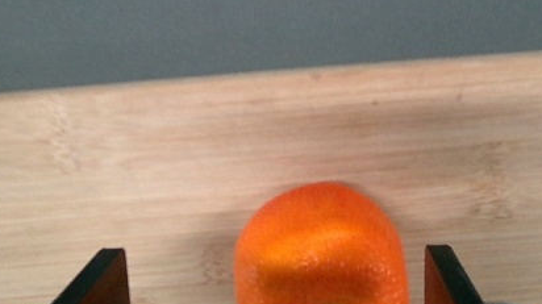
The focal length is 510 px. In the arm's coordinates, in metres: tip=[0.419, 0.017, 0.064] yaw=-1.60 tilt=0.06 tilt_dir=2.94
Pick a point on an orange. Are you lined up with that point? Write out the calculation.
Orange: at (320, 266)
Spot straight below the gripper: (280, 263)
Gap right in the picture ~ 0.014 m
Gap up in the picture ~ -0.001 m
Picture right, in the arm's axes = (cos(yaw), sin(yaw)) = (cos(-1.60), sin(-1.60)) = (-0.029, -1.000)
Picture up, in the arm's axes = (-sin(yaw), cos(yaw)) = (1.000, -0.029)
Move = gap right * picture right + gap up * picture up = 0.014 * (-0.029, -1.000) + (-0.001) * (1.000, -0.029) = (-0.001, -0.014) m
New position = tip + move = (0.419, 0.017) + (-0.001, -0.014) = (0.418, 0.003) m
Distance to move = sqrt((-0.001)**2 + (-0.014)**2) = 0.014 m
Lined up (within 0.02 m)? 0.014 < 0.02, so yes
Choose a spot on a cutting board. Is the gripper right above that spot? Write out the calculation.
Cutting board: at (486, 154)
Spot straight below the gripper: (280, 263)
Gap right in the picture ~ 0.085 m
Gap up in the picture ~ 0.024 m
Picture right, in the arm's axes = (cos(yaw), sin(yaw)) = (cos(-1.60), sin(-1.60)) = (-0.029, -1.000)
Picture up, in the arm's axes = (-sin(yaw), cos(yaw)) = (1.000, -0.029)
Move = gap right * picture right + gap up * picture up = 0.085 * (-0.029, -1.000) + 0.024 * (1.000, -0.029) = (0.022, -0.086) m
New position = tip + move = (0.419, 0.017) + (0.022, -0.086) = (0.441, -0.069) m
Distance to move = sqrt(0.022**2 + (-0.086)**2) = 0.089 m
Lined up (within 0.02 m)? 0.089 >= 0.02, so no
